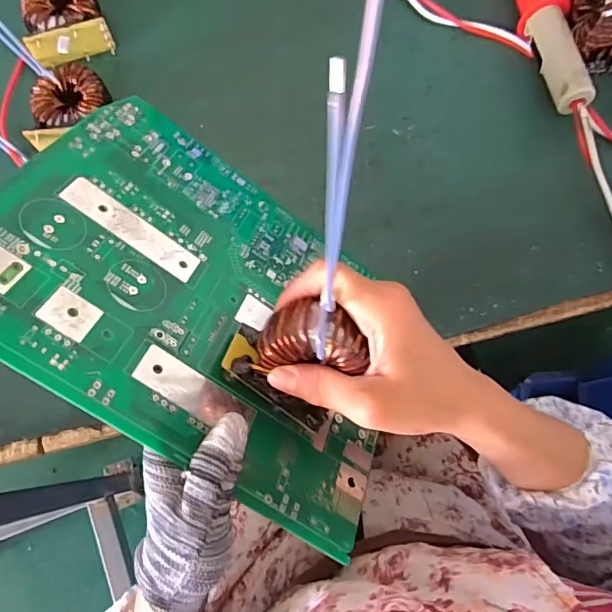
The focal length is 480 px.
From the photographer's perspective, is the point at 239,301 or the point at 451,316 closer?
the point at 239,301

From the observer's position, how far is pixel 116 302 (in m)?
0.27

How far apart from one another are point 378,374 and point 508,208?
0.26m

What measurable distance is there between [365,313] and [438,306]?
0.20 metres

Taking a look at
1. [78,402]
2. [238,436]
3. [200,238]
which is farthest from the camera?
[200,238]

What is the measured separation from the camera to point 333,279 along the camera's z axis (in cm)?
25.8

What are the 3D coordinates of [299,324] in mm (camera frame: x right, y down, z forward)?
(-4, 11, 254)

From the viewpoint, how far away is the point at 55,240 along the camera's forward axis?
264 mm

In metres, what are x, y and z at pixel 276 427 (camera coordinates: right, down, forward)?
(-0.019, 0.076, 0.289)

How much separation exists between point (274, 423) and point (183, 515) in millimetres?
78

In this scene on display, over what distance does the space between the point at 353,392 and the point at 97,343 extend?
13.9 cm

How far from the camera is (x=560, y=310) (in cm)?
42.5

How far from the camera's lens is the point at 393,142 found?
1.508ft

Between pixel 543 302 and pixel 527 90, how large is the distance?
0.654 ft

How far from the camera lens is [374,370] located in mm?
252

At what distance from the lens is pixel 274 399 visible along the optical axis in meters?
0.29

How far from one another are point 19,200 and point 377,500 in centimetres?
38.6

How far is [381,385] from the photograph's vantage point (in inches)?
9.76

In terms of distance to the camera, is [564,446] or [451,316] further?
[451,316]

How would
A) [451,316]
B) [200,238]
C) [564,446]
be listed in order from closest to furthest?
[564,446] → [200,238] → [451,316]

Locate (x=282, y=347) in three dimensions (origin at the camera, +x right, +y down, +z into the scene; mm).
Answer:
(-14, 24, 255)

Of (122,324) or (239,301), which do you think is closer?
(122,324)

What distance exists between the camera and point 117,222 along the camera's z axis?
11.57 inches
